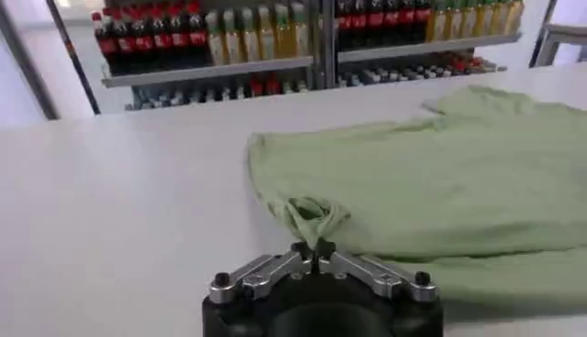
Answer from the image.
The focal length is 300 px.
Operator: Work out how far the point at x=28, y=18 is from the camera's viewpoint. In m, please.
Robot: 1.62 m.
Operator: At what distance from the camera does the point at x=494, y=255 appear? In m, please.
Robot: 0.26 m.
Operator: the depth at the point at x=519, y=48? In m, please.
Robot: 2.07 m.
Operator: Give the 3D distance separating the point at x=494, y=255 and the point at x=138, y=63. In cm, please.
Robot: 139 cm.
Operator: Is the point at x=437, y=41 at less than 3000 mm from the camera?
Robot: Yes.
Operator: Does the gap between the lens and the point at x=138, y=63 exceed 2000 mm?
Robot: No.
